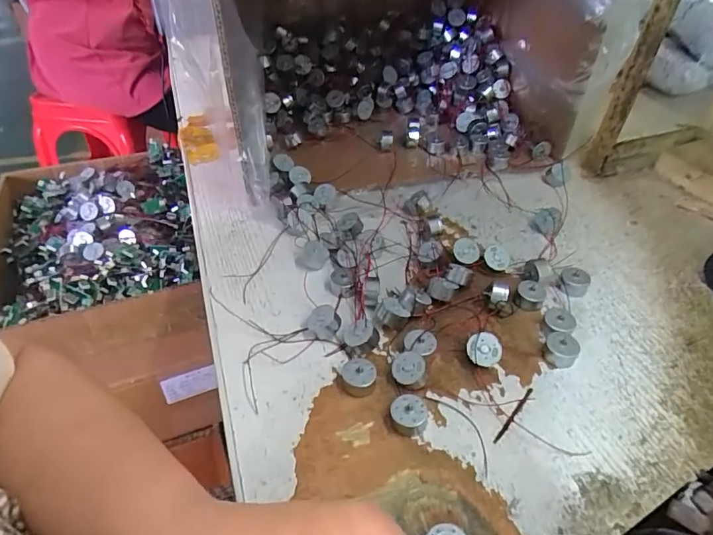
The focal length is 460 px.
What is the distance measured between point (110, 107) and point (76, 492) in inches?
51.24

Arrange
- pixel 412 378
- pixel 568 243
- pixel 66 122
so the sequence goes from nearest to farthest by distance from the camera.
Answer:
pixel 412 378 → pixel 568 243 → pixel 66 122

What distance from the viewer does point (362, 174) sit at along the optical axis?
1.587 feet

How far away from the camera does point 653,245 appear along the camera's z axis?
438 mm

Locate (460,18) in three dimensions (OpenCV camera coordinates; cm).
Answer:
(13.8, -33.2, 60.7)

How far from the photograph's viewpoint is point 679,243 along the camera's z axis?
0.452m

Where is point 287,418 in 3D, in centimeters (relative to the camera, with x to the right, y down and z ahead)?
(-4.6, 10.0, 30.1)

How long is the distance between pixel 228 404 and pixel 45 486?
0.107 m

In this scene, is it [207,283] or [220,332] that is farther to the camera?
[207,283]

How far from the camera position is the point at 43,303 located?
0.496 meters

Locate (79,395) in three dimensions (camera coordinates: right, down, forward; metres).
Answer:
(-0.165, 0.077, 0.272)

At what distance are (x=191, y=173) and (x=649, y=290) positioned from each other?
48.3cm

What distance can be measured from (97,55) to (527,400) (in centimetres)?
134.5

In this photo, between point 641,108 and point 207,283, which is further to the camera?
point 641,108

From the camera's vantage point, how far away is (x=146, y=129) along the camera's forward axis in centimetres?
127.5

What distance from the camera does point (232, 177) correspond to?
51.5 centimetres

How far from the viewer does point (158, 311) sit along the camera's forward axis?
52.8 cm

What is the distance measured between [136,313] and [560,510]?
45.8 centimetres

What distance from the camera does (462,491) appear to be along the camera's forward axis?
10.61 inches

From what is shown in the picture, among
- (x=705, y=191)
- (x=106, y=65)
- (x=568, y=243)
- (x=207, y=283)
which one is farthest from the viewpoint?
(x=106, y=65)

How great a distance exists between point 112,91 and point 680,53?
127.9 cm

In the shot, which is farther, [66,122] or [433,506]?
[66,122]

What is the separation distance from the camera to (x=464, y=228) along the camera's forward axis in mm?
454
